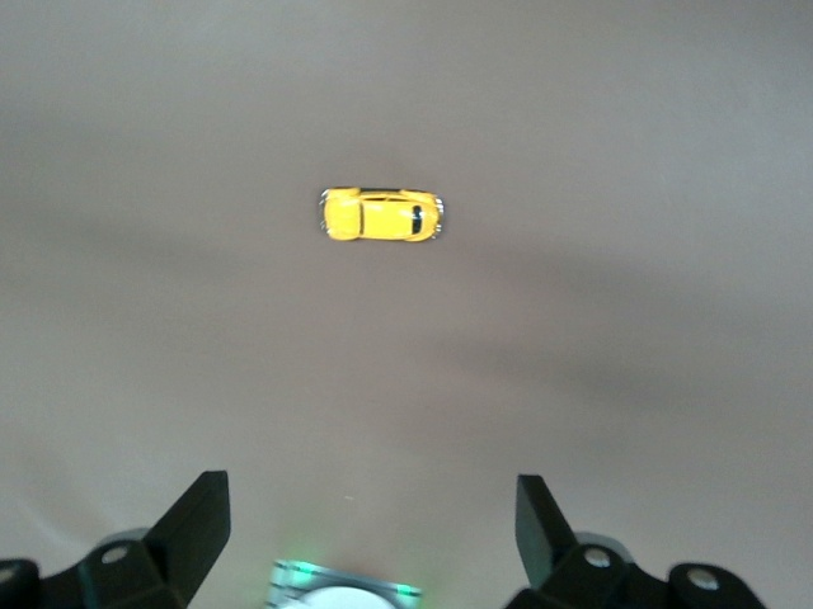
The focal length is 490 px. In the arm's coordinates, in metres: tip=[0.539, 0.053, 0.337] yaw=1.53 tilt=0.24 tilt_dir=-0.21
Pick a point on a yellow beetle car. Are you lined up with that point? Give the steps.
Yellow beetle car: pixel (388, 215)
Going straight down, the gripper lands at: (408, 248)
Offset right in the picture ≈ -0.017 m
Offset up in the picture ≈ 0.038 m
Picture right, in the arm's axes = (cos(yaw), sin(yaw)) = (cos(1.53), sin(1.53)) = (0.041, 0.999)
Picture up, in the arm's axes = (-sin(yaw), cos(yaw)) = (-0.999, 0.041)
Move = offset right × picture right + offset up × picture up = -0.017 × (0.041, 0.999) + 0.038 × (-0.999, 0.041) = (-0.039, -0.015) m
Target = tip + move = (0.539, 0.053) + (-0.039, -0.015) = (0.500, 0.038) m
Length of the move = √((-0.039)² + (-0.015)²) = 0.042 m
Lined up (within 0.02 m)? 0.042 ≥ 0.02, so no
